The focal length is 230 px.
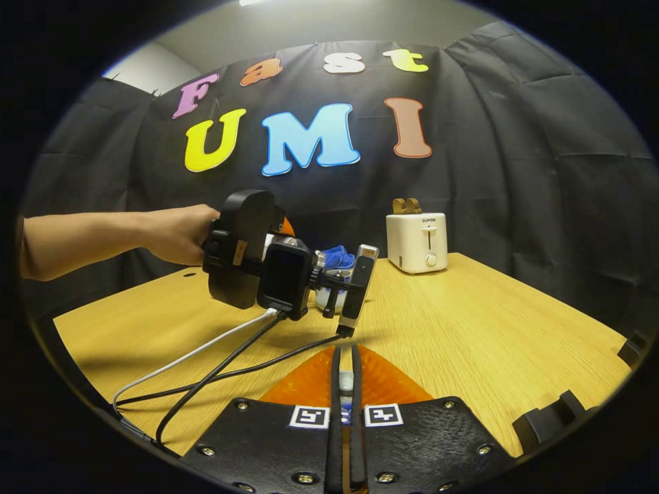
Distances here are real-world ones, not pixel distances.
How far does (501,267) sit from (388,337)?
0.60m

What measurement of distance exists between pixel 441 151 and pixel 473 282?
575 mm

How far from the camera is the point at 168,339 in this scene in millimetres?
260

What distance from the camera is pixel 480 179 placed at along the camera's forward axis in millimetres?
605

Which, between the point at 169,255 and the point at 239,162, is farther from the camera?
the point at 239,162

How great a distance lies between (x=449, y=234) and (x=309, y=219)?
0.51m

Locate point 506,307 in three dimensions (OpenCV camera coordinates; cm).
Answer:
(28.7, 11.0, 25.5)

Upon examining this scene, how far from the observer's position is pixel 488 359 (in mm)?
157

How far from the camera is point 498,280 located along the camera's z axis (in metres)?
0.37

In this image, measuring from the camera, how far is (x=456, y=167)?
664 millimetres

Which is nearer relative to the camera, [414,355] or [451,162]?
[414,355]

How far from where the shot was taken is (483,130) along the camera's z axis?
0.55 m

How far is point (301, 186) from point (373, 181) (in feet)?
0.81

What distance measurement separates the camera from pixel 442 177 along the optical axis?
26.84 inches

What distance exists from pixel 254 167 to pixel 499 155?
0.89 meters

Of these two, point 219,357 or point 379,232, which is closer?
point 219,357

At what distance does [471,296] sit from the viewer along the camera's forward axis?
0.33 metres

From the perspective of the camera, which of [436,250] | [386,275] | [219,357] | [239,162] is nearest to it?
[219,357]

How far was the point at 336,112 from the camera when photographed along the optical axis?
674 millimetres

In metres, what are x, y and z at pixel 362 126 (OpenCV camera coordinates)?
(0.113, -0.497, 0.674)

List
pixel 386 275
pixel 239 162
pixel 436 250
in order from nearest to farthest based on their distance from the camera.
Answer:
1. pixel 436 250
2. pixel 386 275
3. pixel 239 162

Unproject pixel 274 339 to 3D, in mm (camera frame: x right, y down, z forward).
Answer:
(-81, 149, 280)

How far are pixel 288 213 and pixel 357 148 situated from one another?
1.166 feet
